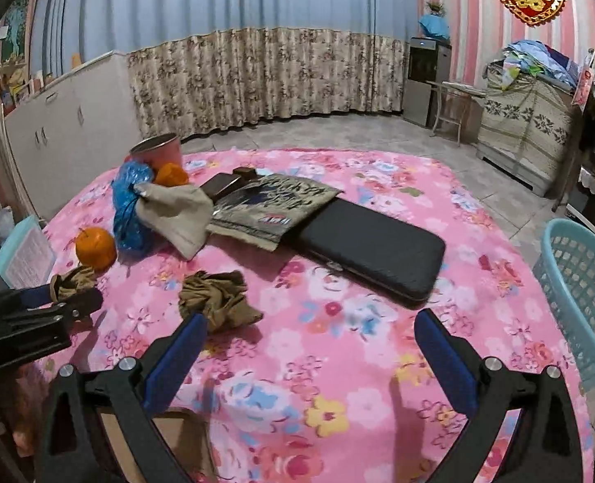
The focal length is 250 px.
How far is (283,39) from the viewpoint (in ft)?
5.622

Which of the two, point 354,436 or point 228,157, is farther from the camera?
point 228,157

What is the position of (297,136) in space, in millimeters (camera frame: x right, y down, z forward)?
(-4, -839, 1895)

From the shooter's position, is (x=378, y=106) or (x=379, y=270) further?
(x=378, y=106)

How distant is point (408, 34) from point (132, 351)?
3252mm

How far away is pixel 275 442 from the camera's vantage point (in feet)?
0.340

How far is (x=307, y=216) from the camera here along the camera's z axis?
0.216 m

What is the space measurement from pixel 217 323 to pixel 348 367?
8.2cm

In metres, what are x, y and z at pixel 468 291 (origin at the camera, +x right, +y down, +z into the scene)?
(0.140, 0.042, 0.171)

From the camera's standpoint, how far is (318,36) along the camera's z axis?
1.789 metres

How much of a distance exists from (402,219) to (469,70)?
9.054 ft

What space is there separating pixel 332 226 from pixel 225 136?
209.3 cm

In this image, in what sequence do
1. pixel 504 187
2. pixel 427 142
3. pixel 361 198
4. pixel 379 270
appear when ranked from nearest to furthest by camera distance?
pixel 379 270 < pixel 361 198 < pixel 504 187 < pixel 427 142

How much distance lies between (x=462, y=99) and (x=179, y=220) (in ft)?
8.942

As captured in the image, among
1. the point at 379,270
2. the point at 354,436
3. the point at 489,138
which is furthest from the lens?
the point at 489,138

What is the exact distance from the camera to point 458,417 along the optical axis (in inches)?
3.93

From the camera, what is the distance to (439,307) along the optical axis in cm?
16.3

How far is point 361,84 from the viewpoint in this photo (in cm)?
224.5

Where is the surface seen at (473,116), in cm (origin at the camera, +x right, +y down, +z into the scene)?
(170.3, -121.8, 179.9)

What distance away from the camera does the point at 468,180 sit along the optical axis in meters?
1.342

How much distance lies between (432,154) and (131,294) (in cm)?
199.3

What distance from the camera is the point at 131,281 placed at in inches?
7.68

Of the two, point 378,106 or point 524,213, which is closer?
point 524,213
